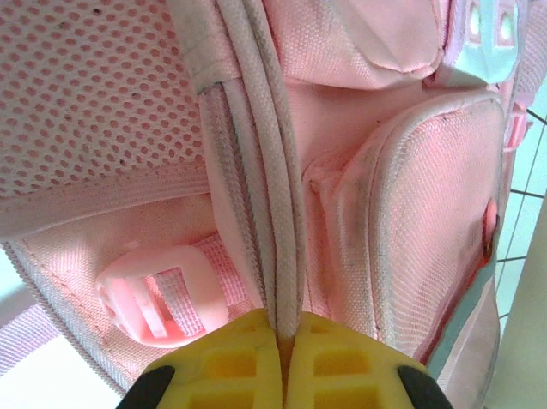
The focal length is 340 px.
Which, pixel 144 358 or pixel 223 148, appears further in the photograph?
pixel 144 358

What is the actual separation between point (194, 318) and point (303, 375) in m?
0.054

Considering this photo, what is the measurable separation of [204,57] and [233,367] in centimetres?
6.9

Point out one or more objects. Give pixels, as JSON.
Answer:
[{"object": "student bag", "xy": [411, 213]}]

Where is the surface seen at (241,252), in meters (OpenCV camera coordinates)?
(-0.008, 0.012, 0.086)

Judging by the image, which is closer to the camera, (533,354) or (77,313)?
(77,313)

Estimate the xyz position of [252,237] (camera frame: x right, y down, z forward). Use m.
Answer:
(-0.005, 0.008, 0.082)

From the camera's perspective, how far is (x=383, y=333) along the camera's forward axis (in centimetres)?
11.1

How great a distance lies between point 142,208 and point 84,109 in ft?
0.108

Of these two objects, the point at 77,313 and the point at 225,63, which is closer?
the point at 225,63

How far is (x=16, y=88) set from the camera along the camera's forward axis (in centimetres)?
8.6

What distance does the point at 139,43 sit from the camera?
0.091 meters

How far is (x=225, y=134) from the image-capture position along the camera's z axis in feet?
0.257

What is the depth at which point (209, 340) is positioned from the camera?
0.074 meters

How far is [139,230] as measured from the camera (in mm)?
108

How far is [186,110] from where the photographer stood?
99 millimetres

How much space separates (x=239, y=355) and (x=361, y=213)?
0.057 m

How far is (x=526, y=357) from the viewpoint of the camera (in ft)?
1.914
